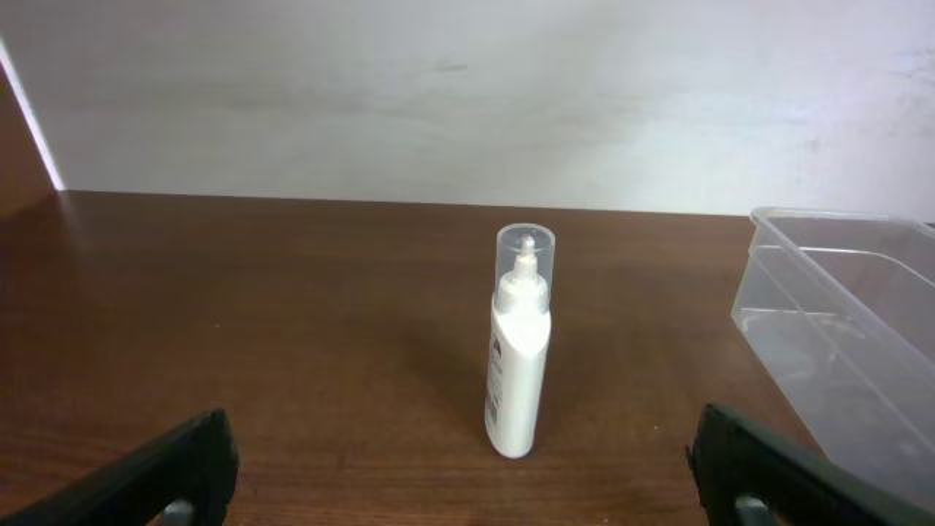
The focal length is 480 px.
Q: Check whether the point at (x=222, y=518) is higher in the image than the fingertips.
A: no
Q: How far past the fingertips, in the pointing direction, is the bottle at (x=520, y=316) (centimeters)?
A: about 13.8 cm
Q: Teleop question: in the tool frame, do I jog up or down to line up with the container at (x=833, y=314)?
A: down
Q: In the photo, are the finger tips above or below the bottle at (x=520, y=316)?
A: below
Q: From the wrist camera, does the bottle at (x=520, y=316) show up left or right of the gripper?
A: right
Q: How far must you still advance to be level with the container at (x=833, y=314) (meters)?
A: about 0.177 m
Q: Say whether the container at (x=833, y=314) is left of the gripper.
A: no
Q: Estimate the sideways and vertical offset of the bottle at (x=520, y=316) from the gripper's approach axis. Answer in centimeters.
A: right by 2.7 cm, then down by 6.0 cm
